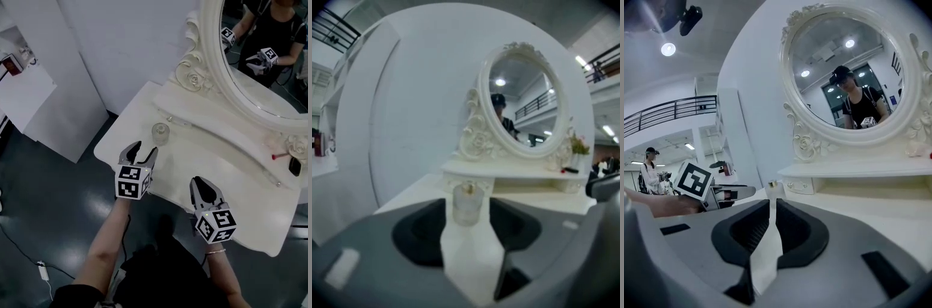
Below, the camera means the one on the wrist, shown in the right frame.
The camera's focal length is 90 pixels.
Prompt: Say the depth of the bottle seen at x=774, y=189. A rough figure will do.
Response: Approx. 0.30m.

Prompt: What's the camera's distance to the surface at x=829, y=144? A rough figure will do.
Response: Approx. 0.33m.

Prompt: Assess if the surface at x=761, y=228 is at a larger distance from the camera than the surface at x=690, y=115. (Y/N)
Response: N.

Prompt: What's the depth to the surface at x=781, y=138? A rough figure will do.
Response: Approx. 0.60m.

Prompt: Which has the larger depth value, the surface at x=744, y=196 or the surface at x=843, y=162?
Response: The surface at x=843, y=162.

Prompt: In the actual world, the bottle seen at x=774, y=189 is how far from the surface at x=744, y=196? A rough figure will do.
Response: Approx. 0.12m.

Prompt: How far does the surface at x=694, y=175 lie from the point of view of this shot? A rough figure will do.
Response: Approx. 0.13m.

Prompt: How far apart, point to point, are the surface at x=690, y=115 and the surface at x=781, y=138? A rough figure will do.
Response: Approx. 3.57m.

